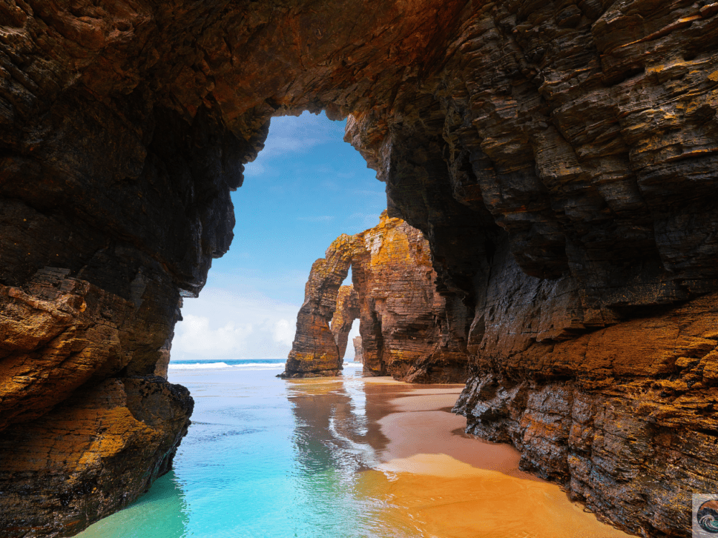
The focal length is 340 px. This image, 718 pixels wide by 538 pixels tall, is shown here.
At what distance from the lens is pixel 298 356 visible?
42.3 meters

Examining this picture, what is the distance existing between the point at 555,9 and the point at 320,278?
129 ft

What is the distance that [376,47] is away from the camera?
847 centimetres

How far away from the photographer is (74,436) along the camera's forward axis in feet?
19.0

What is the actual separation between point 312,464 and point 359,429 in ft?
12.8

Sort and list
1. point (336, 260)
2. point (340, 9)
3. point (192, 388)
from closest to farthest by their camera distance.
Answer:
1. point (340, 9)
2. point (192, 388)
3. point (336, 260)

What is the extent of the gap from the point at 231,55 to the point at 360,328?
33648 mm

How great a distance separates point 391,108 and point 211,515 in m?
10.9

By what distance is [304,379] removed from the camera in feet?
127

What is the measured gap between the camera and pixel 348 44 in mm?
8343

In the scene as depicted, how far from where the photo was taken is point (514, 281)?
10493mm

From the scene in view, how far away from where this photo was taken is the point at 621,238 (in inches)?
242

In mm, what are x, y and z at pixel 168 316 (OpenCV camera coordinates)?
(-5490, 1381, 9847)

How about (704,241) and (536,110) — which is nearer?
(704,241)

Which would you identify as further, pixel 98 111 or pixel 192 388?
pixel 192 388

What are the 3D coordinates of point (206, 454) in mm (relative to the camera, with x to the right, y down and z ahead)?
(-4340, 5290, 9721)

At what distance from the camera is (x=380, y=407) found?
658 inches

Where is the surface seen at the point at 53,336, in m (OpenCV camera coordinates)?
(-4.67, 1.02, 5.19)

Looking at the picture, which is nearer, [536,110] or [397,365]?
[536,110]

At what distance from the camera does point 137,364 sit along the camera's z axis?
27.9ft

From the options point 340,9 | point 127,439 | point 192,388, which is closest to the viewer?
point 127,439

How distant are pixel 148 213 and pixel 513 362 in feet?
33.6

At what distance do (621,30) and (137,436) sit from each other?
35.5 feet
